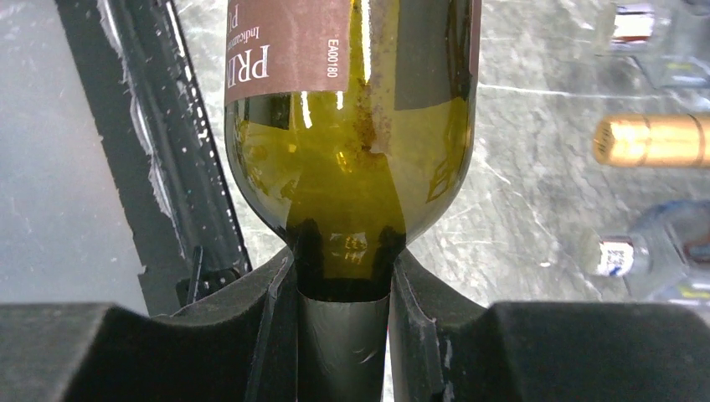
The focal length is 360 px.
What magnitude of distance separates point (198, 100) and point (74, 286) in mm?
251

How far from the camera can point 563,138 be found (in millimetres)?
323

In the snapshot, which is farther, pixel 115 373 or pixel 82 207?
pixel 82 207

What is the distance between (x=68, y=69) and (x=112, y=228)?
0.171 m

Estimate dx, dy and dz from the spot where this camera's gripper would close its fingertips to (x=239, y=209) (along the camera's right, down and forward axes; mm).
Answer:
(-117, -8, 218)

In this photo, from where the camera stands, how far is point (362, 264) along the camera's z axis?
0.099m

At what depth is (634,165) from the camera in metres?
0.192

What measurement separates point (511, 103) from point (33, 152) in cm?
49.6

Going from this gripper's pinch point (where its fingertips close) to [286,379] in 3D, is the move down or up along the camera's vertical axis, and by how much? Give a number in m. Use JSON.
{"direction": "down", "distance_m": 0.033}

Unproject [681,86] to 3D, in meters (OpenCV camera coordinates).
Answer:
(0.219, -0.077, 0.246)

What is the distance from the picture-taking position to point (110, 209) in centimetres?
38.3

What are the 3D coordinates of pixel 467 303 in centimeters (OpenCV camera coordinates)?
(2.3, 2.3, 7.9)

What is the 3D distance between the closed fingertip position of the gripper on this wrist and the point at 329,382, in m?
0.055

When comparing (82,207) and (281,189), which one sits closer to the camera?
(281,189)

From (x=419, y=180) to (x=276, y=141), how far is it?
0.035 meters

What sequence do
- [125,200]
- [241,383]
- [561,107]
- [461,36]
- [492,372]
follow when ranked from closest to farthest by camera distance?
[492,372] < [241,383] < [461,36] < [561,107] < [125,200]

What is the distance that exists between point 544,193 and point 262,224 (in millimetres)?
271

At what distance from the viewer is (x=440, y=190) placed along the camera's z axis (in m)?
0.094

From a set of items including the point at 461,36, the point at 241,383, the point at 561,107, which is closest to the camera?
the point at 241,383

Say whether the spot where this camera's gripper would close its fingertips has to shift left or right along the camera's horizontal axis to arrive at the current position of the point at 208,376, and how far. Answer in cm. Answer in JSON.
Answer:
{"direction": "left", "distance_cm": 1.8}

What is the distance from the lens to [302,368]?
110 mm

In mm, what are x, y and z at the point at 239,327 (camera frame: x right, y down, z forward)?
(-22, 23, 65)

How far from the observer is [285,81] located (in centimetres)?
7.9

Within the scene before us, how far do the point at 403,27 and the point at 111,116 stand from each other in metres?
0.400

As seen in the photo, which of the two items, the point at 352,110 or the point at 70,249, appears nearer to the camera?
the point at 352,110

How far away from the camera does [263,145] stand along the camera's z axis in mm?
89

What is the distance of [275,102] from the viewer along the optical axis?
8.1 cm
